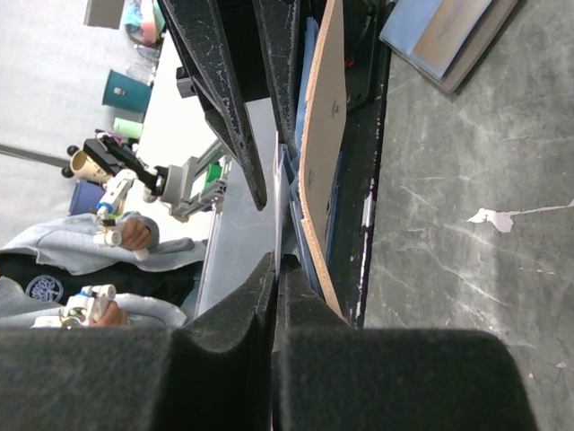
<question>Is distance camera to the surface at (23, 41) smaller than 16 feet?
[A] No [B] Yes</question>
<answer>B</answer>
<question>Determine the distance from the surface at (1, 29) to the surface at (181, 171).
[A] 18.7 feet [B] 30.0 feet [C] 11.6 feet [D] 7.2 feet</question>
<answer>D</answer>
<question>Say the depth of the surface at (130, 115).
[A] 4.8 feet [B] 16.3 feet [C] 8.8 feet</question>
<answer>C</answer>
